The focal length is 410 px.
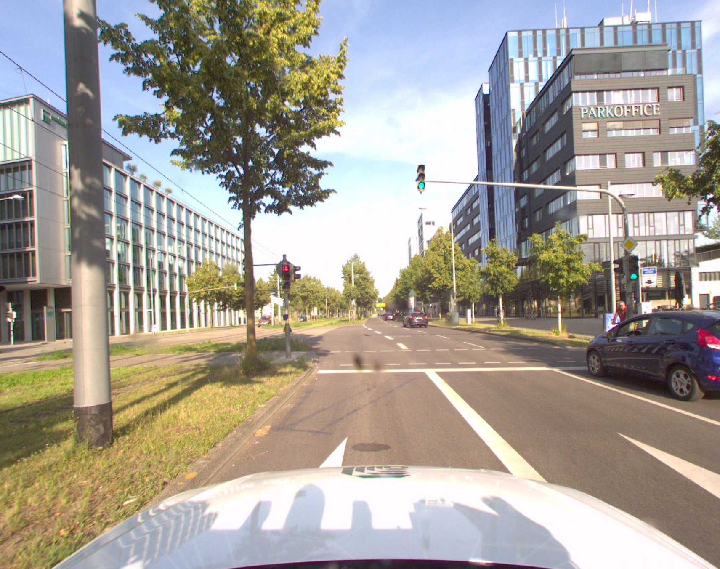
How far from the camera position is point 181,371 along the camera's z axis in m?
10.7

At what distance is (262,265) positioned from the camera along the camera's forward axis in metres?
13.9

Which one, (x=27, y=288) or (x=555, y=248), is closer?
(x=555, y=248)

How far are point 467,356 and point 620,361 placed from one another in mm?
5604

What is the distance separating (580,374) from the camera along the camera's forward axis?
9090mm

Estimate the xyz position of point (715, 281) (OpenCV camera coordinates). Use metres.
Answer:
(37.30, -0.25, 42.02)

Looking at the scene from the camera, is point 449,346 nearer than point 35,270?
Yes

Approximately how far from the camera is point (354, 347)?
1744cm

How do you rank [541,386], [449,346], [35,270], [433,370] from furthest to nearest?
[35,270]
[449,346]
[433,370]
[541,386]

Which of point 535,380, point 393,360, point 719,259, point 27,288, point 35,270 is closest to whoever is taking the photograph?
point 535,380

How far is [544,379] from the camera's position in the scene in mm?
8593

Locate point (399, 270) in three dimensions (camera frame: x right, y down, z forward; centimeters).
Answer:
(736, -237, 7572)

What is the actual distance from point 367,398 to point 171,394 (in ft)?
11.7

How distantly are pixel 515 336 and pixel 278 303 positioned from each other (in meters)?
45.3

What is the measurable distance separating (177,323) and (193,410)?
7926cm

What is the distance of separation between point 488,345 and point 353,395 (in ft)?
36.3

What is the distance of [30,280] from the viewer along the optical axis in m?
48.1

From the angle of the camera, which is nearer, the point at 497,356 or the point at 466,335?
the point at 497,356

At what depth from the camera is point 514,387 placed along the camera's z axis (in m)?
7.79

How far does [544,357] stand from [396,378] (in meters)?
5.95

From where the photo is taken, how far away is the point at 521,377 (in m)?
8.96

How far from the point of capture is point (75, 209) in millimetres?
4265

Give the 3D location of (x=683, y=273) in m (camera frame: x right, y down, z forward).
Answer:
(30.97, -1.02, 38.44)
